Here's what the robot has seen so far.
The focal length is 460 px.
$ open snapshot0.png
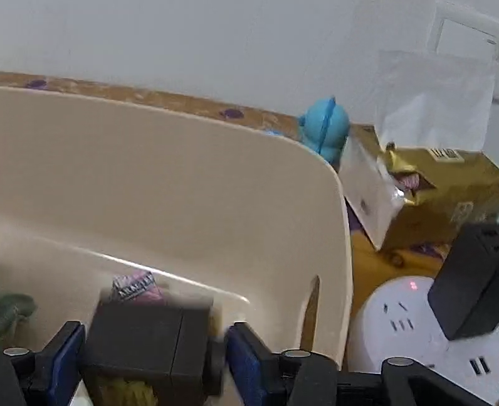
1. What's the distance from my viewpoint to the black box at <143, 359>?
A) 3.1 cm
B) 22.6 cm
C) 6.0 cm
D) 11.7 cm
D)
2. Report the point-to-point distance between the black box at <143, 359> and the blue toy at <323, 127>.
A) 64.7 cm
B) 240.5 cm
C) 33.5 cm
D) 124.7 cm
C)
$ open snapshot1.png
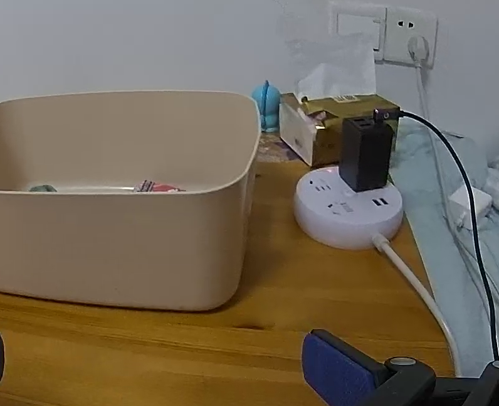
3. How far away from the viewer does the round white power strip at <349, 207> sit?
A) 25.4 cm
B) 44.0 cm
B)
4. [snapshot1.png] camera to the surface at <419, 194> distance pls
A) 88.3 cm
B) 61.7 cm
B)
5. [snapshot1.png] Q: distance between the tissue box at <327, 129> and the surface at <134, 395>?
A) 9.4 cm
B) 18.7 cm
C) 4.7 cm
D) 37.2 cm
D)
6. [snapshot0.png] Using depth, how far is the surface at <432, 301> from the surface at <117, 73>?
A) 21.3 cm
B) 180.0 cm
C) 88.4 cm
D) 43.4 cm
D)
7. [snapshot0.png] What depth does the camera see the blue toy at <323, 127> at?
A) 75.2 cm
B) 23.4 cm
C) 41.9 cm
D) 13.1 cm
C)
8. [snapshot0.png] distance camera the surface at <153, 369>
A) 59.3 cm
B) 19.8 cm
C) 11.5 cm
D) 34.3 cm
C)
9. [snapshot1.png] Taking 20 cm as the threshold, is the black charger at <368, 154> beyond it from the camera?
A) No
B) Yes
B)
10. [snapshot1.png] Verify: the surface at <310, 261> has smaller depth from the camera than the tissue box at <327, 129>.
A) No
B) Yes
B)
